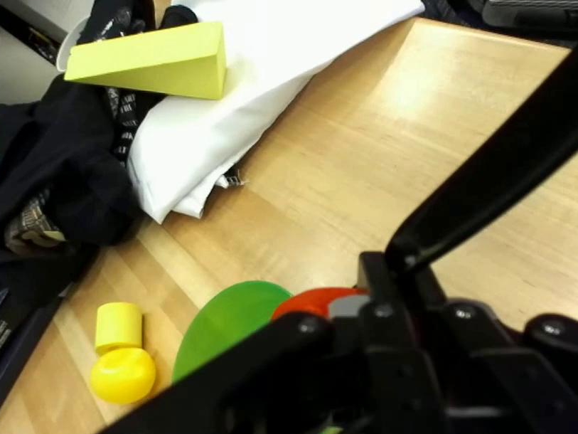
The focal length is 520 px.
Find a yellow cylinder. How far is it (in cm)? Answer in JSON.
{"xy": [119, 317], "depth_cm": 44.2}
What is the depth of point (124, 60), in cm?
46.4
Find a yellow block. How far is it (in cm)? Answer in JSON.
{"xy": [167, 61], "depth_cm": 44.6}
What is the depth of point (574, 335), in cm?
11.6
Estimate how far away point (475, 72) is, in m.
0.353
